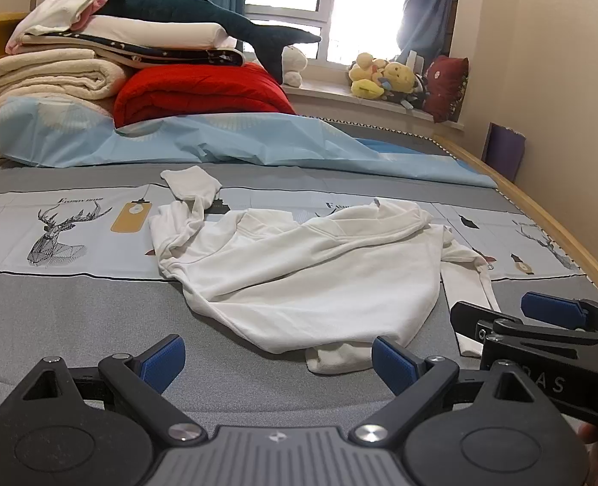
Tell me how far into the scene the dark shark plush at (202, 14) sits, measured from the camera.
~0.853 m
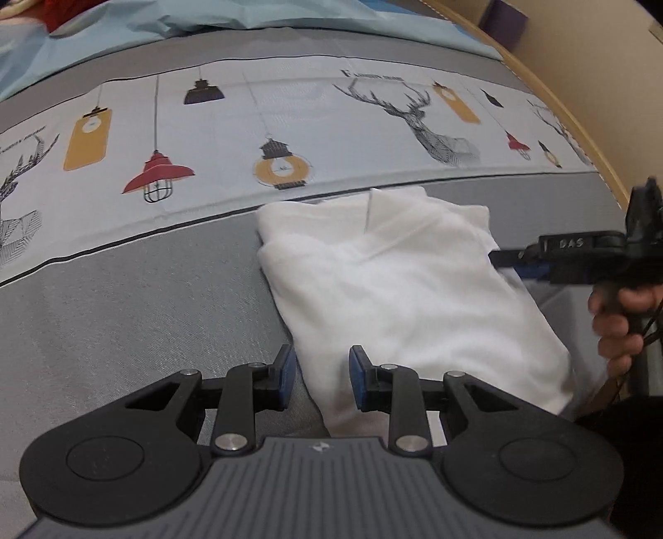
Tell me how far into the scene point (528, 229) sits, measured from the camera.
~0.367 m
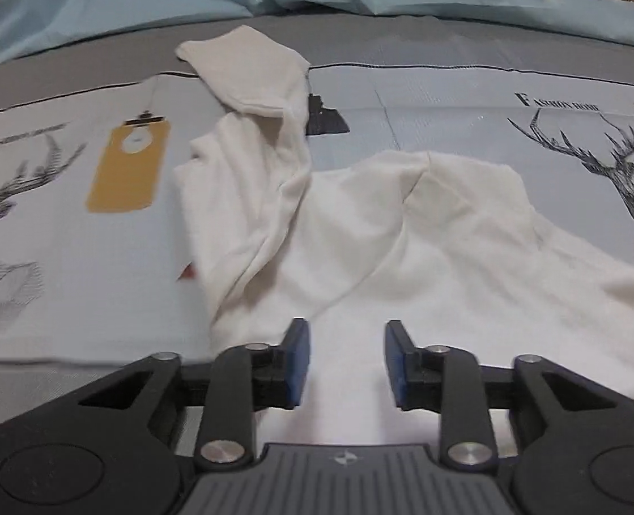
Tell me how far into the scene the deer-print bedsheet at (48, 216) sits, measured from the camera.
~0.295 m
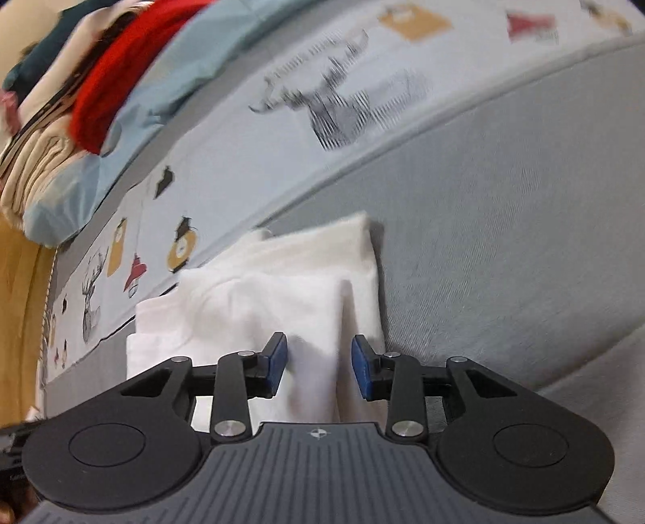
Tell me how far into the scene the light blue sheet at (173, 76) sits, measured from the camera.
~0.527 m
